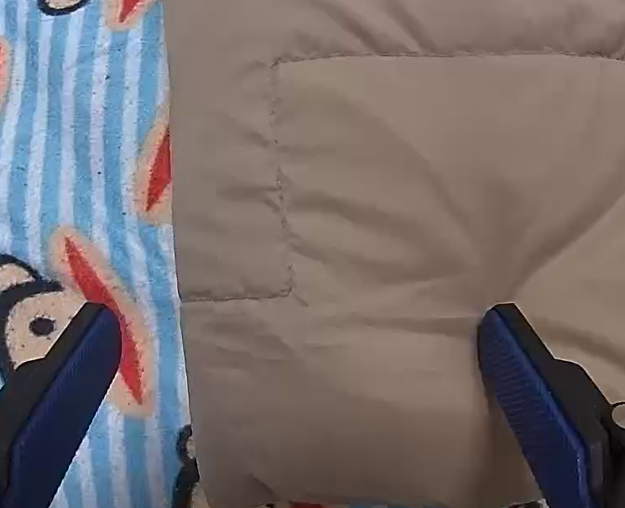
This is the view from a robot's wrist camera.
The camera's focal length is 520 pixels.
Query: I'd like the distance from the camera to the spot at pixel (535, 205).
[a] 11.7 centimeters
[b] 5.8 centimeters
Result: [a]
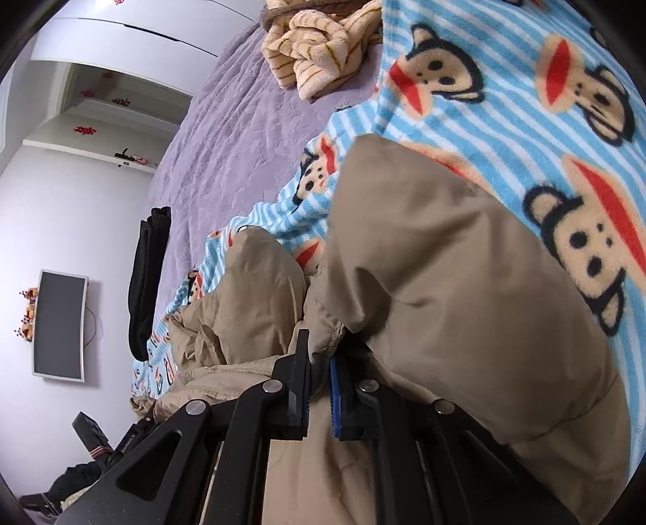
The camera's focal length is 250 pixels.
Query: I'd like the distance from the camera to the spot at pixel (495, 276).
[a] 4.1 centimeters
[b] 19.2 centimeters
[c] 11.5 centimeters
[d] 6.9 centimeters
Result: [d]
